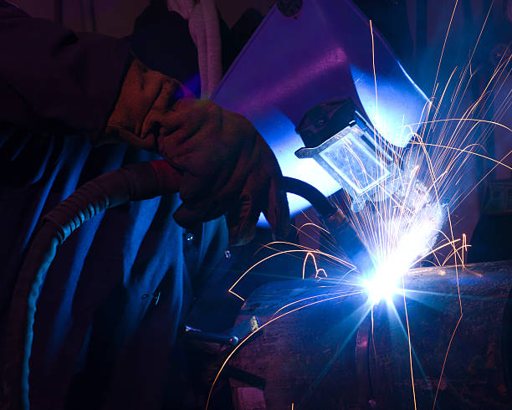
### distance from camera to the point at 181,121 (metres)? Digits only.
0.558

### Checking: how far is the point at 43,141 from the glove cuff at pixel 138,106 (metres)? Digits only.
0.160

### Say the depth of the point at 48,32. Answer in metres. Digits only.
0.529

